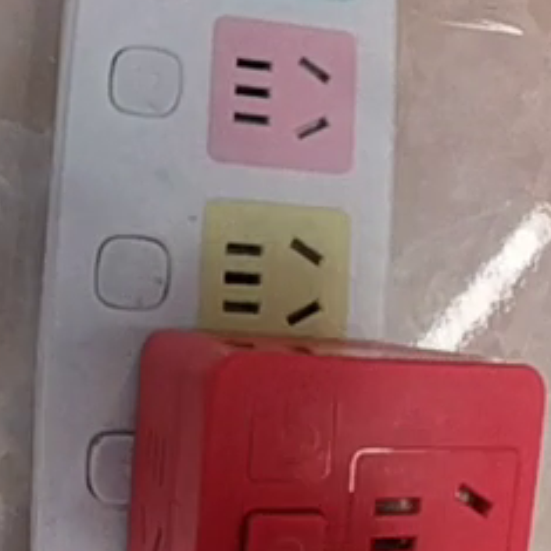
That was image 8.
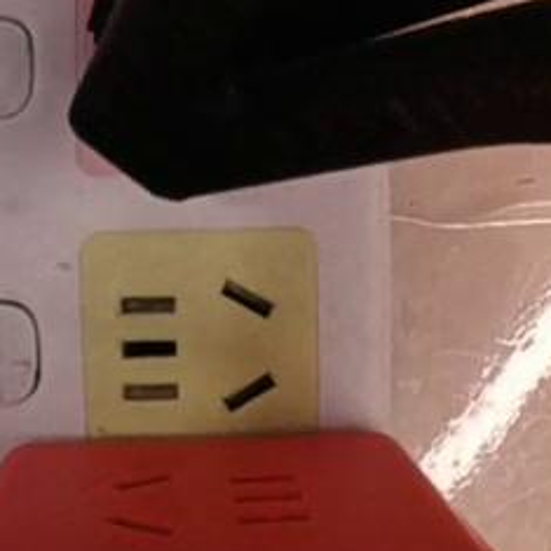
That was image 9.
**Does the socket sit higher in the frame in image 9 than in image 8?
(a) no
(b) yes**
(a)

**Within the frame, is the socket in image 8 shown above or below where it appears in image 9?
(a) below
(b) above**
(b)

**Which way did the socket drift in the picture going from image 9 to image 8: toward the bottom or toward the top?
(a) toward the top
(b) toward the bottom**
(a)

